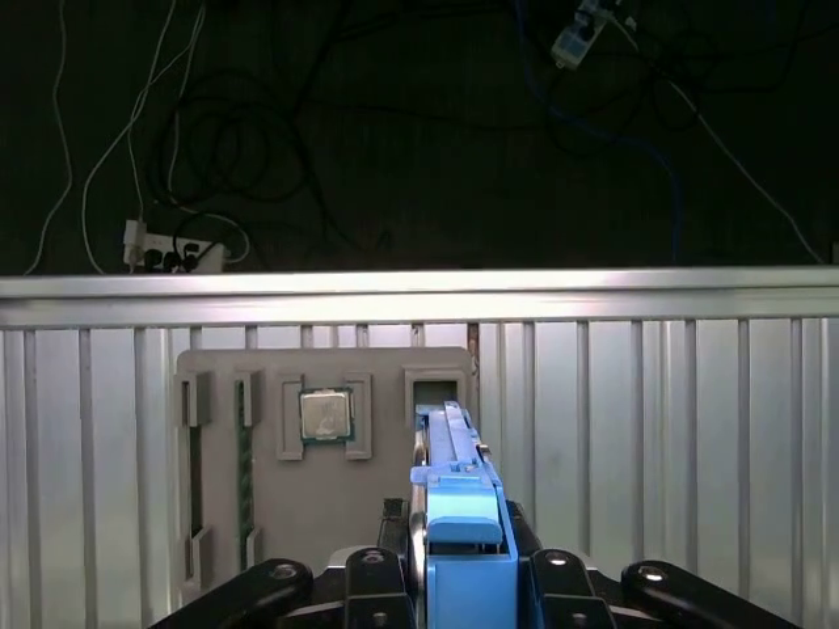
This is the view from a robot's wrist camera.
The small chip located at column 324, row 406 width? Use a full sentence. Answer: The span of the small chip located at column 324, row 406 from edge to edge is 33 mm.
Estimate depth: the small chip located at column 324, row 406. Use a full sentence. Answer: Measured from the camera, the small chip located at column 324, row 406 is 356 mm away.
